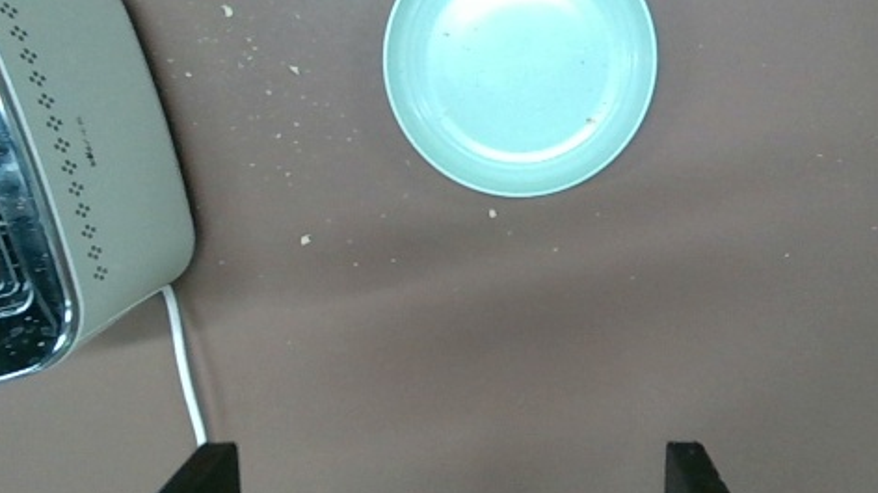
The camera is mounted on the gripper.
What left/right and up/down correction puts the toaster dead ahead of the jaws? A rough figure will do. About 24 cm to the left and 2 cm up.
What left/right and up/down correction puts the blue plate located at (x=521, y=38) dead ahead of the jaws? A rough figure will do. About 3 cm to the right and 14 cm up.
How far ahead along the tool axis is the toaster from the TCP? A rough figure will do. Approximately 23 cm.
From the fingertips, how far forward (along the gripper axis) is the blue plate located at (x=521, y=38)? A rough figure will do. Roughly 39 cm ahead of the tips.
